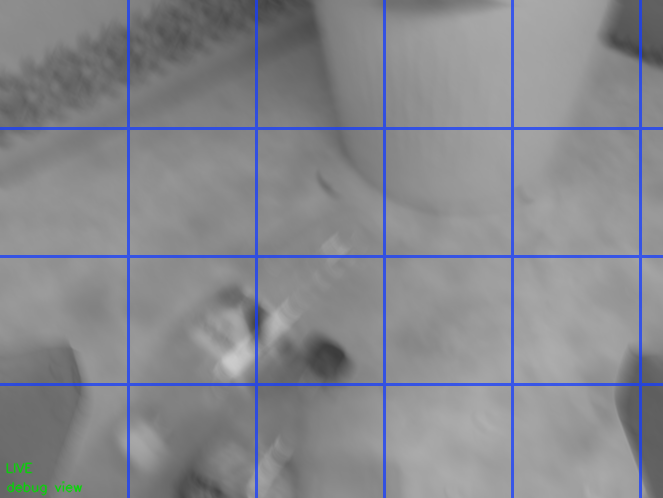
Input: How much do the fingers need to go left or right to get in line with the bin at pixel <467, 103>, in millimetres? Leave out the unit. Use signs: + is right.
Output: 83
